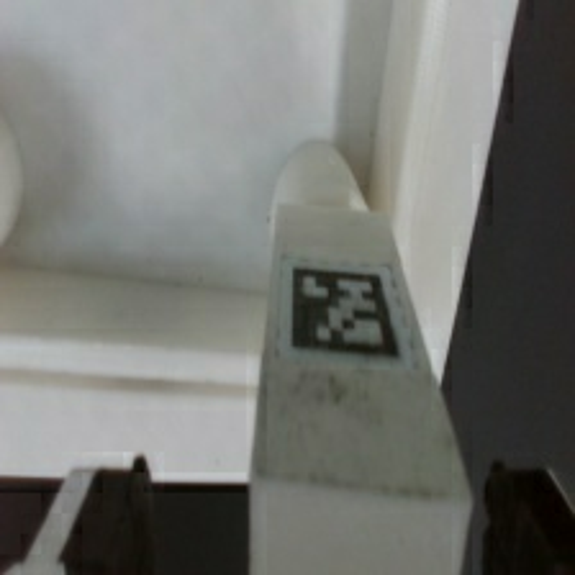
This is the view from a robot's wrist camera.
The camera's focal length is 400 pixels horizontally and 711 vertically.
Find the depth of the surface at <286, 201>. Measure in centimeters. Number only.
Answer: 13
If you measured straight from the surface at <188, 75> to the surface at <460, 180> with a ruler, what would you get, in centimeters? Number only.
Answer: 9
What is the depth value of the surface at <188, 75>, in centimeters? Number only.
Answer: 13
How far into the scene is the surface at <460, 180>, counting from the camera, in centimeters? Number only.
Answer: 13
Need depth of the surface at <322, 388> from the camera. Measure in centimeters. Number only.
Answer: 7
How far apart are the surface at <106, 358> and the surface at <286, 201> in real space, point to point, in centimeters? Number only.
Answer: 6
